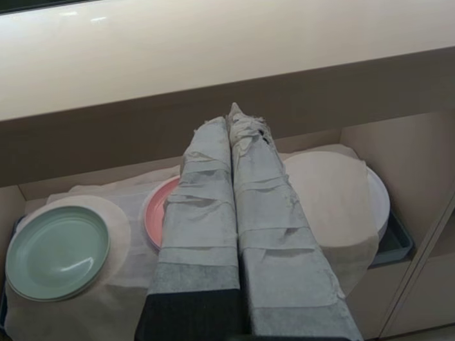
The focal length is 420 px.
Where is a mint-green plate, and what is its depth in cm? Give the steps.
Pixel: (60, 247)
Edge pixels: (9, 282), (106, 226)
Apparent span = √((106 - 9)² + (282 - 226)²) = 112 px
True span ≈ 18.9 cm
Distance = focal length × true span / apparent span = 420 × 18.9 / 112 = 70.9 cm
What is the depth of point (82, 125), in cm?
42.2
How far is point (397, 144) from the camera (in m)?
0.770
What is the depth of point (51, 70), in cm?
46.6
